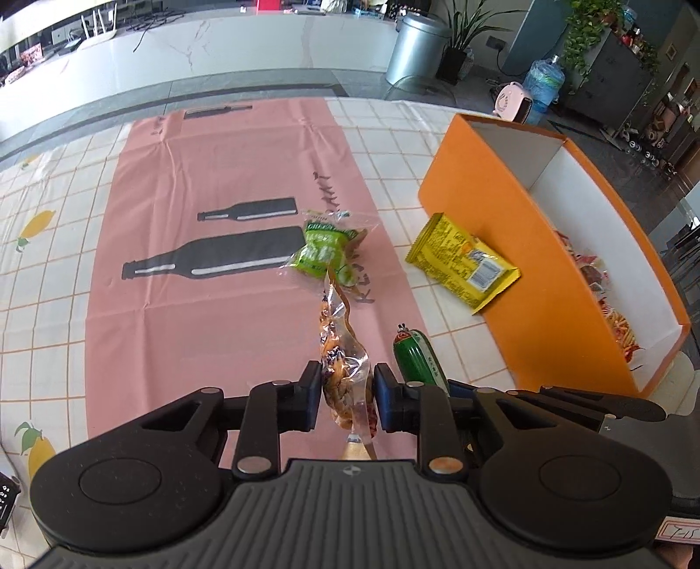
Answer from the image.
What's the distance to point 267,447 from the camera position?
Options: 67 mm | 95 mm
67 mm

Based on this photo, what's the distance between point 303,357 and point 366,552?
Options: 389 mm | 203 mm | 745 mm
203 mm

What's the distance between point 442,158 and point 99,406?
Options: 375 mm | 2813 mm | 734 mm | 1437 mm
375 mm

Find the depth of point 394,45.
Options: 1267 mm | 2085 mm | 770 mm
1267 mm

Compute the depth of point 303,357 in camera coordinates.
Options: 239 mm | 110 mm
239 mm

I'd like to know the distance between point 267,447 and point 145,279.
Options: 587 mm | 376 mm | 154 mm | 240 mm
240 mm

At what distance from the camera does point 99,406 appear?
Options: 181 mm | 264 mm
181 mm

